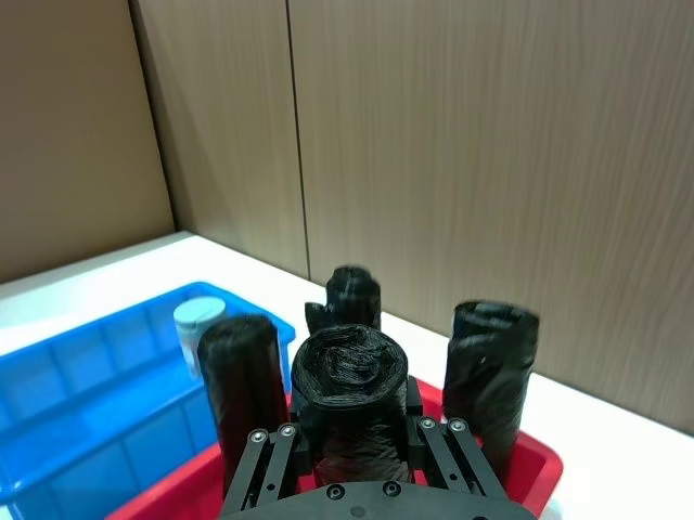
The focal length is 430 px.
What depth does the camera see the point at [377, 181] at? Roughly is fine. approximately 49 cm
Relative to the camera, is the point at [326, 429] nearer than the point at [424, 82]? yes
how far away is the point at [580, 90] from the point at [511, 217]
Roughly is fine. approximately 12 cm
